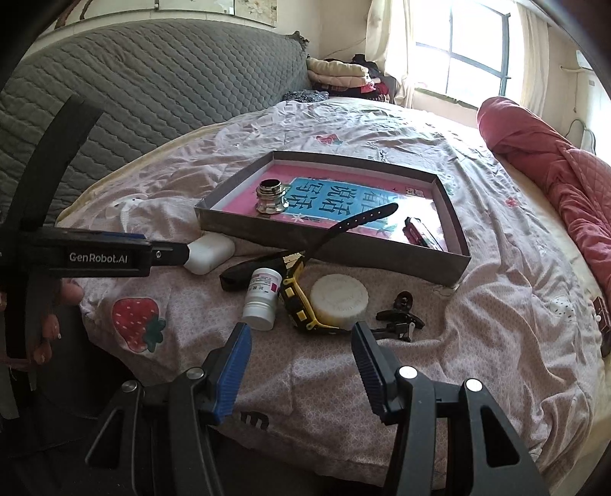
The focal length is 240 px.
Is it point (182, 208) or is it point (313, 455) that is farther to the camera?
point (182, 208)

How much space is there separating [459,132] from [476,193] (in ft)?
2.643

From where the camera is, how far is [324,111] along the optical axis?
0.775m

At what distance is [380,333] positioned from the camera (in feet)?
0.557

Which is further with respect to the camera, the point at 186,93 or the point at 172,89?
the point at 186,93

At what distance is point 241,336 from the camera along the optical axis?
4.06 inches

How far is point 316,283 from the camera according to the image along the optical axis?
20.0 cm

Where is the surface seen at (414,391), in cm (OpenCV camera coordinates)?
(3.7, 4.1, 6.4)

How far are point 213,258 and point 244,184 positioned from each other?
16.6 cm

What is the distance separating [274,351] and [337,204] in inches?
8.11

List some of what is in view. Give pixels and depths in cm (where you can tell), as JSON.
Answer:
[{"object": "black clip", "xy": [399, 314], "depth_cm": 17.9}, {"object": "metal lens-like ring", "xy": [272, 197]}, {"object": "shallow grey box", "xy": [395, 260], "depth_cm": 20.6}, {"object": "rolled red quilt", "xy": [553, 163]}, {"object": "white round lid", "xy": [339, 301], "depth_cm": 18.6}, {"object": "white pill bottle", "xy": [262, 298], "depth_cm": 17.5}]

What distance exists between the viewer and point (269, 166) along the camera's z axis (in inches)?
15.48

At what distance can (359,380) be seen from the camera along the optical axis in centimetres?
14.3

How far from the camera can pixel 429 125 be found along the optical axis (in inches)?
31.47

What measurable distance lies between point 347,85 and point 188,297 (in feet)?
6.438

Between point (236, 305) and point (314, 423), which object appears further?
point (236, 305)

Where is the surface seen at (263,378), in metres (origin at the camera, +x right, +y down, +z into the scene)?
(-0.028, 0.079, 0.152)

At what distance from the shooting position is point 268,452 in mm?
141
